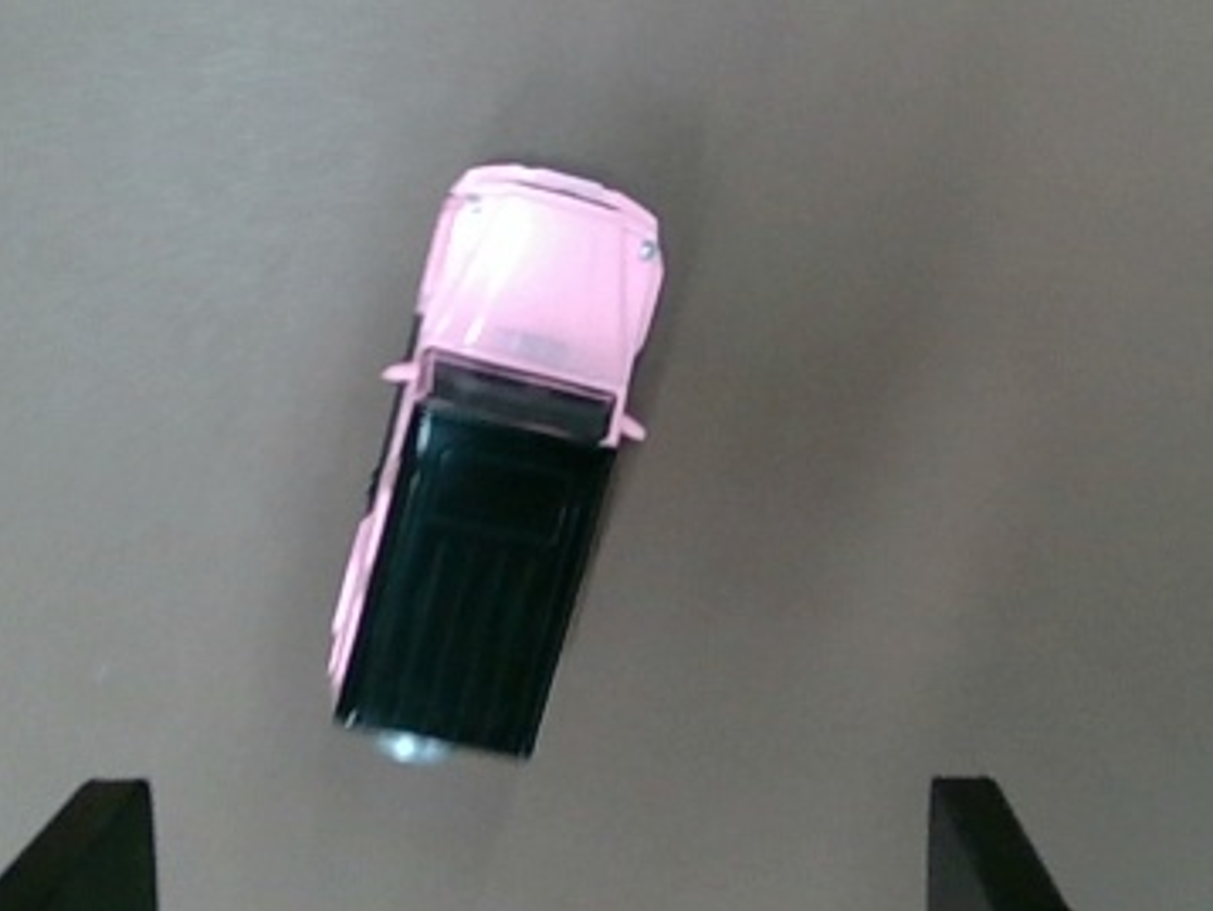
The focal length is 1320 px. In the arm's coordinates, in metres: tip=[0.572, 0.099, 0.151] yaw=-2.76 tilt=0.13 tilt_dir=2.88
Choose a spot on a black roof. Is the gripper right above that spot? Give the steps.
Black roof: pixel (492, 462)
Going straight down, the gripper lands at: (520, 520)
Gap right in the picture ≈ -0.005 m
Gap up in the picture ≈ 0.013 m
Picture right, in the arm's axes = (cos(yaw), sin(yaw)) = (cos(-2.76), sin(-2.76)) = (-0.928, -0.372)
Picture up, in the arm's axes = (-sin(yaw), cos(yaw)) = (0.372, -0.928)
Move = gap right * picture right + gap up * picture up = -0.005 * (-0.928, -0.372) + 0.013 * (0.372, -0.928) = (0.009, -0.010) m
New position = tip + move = (0.572, 0.099) + (0.009, -0.010) = (0.581, 0.089) m
Length of the move = sqrt(0.009^2 + (-0.010)^2) = 0.013 m
Lined up (within 0.02 m)? 0.013 < 0.02, so yes
